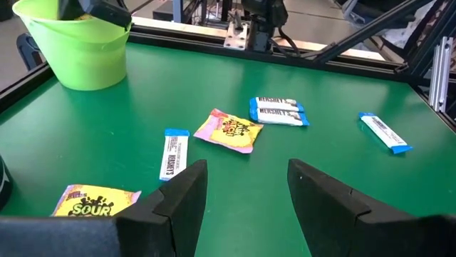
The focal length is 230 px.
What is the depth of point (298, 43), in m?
0.62
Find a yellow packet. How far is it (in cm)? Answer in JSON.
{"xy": [97, 202], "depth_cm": 22.8}
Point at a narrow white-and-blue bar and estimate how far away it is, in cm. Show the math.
Pixel: (172, 155)
Endpoints: (163, 154), (186, 156)
Apparent size = √((186 - 163)² + (156 - 154)²) = 23 px
Physical size ≈ 3.0 cm
Distance = focal length × physical size / apparent size = 230 × 3.0 / 23 = 30.0 cm
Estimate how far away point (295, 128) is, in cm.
36.4
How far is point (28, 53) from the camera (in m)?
0.43
